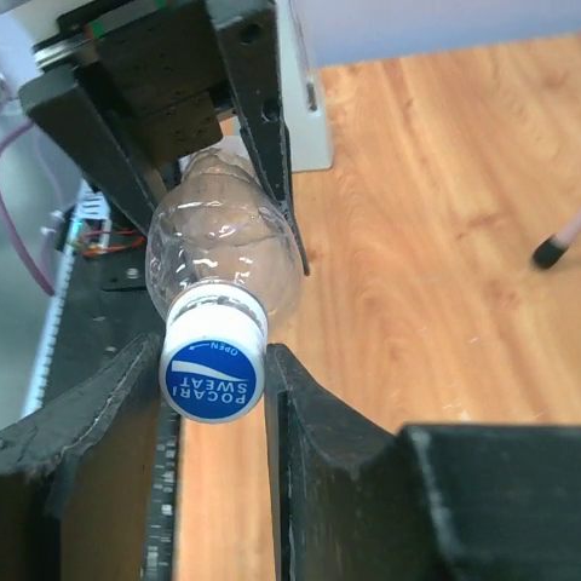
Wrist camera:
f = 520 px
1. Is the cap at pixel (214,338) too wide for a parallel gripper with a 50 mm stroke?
no
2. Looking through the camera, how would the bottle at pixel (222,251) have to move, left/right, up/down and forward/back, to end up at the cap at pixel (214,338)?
1 mm to the left, 25 mm down, 43 mm back
